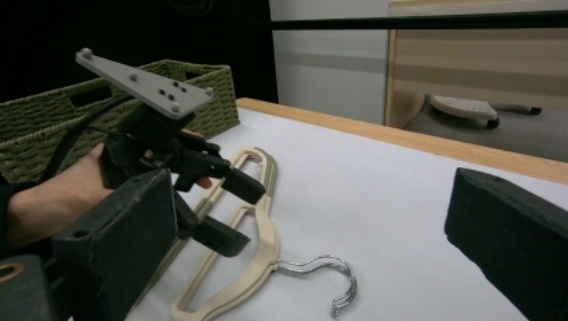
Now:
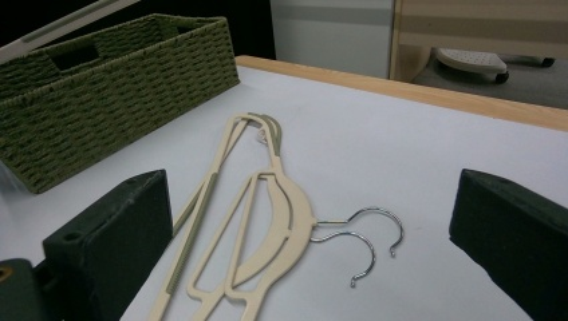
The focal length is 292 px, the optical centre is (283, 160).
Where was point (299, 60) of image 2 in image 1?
[299, 102]
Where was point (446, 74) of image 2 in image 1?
[440, 118]
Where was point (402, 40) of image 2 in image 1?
[396, 87]
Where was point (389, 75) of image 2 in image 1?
[384, 119]
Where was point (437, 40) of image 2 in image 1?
[429, 88]
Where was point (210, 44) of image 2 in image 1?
[214, 89]
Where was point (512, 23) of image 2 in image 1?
[496, 75]
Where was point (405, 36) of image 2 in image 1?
[399, 83]
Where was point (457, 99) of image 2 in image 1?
[439, 144]
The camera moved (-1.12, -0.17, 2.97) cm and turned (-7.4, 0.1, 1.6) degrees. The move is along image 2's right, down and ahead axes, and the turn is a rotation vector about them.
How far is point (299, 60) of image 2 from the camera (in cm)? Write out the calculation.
In image 1: (299, 102)
Lens distortion: small
Without the rotation = (299, 102) rotated by (7.4, -0.1, -1.6) degrees = (297, 61)
Shift in x = 297 - 299 = -2 px, too small to triangulate
Depth ≈ 179.3 cm
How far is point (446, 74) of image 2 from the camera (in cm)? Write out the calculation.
In image 1: (440, 118)
Lens distortion: small
Without the rotation = (440, 118) rotated by (7.4, -0.1, -1.6) degrees = (442, 74)
Shift in x = 442 - 446 = -4 px, too small to triangulate
Depth ≈ 177.1 cm
